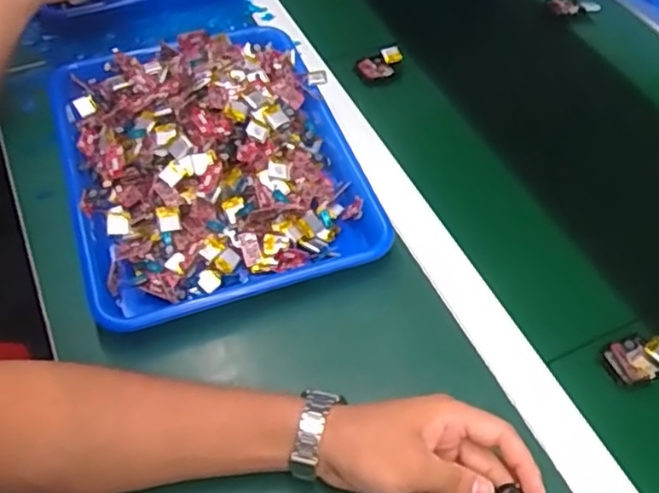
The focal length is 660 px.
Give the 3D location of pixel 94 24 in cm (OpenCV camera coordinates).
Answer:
(-26.0, -24.6, 73.2)

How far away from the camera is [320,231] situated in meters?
0.561

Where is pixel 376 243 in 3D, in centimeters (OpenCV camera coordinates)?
(3.8, -0.2, 53.3)

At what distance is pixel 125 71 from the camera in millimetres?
655

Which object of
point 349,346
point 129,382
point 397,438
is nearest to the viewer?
point 397,438

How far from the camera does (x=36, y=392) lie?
408 millimetres

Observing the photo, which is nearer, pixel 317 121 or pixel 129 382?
pixel 129 382

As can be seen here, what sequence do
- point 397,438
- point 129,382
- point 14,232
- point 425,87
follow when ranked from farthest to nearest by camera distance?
point 14,232 → point 425,87 → point 129,382 → point 397,438

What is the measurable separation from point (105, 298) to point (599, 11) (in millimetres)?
641

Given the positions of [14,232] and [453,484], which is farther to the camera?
[14,232]

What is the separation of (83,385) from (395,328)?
10.02 inches

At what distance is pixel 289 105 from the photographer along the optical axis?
0.601 meters

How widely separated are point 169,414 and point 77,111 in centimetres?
35.6

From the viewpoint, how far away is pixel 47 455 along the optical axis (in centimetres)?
40.3

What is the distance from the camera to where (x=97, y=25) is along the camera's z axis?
0.732 meters

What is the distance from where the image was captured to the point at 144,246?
530 millimetres

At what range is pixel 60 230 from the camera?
589 millimetres

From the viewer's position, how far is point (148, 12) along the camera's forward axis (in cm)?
74.4

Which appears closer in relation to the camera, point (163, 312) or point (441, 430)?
point (441, 430)

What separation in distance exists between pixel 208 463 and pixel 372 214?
0.244 metres

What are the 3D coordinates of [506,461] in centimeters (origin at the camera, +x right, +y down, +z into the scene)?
(10.7, 13.0, 39.3)

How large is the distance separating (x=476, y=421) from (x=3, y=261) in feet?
2.033

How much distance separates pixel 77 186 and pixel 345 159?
236 millimetres
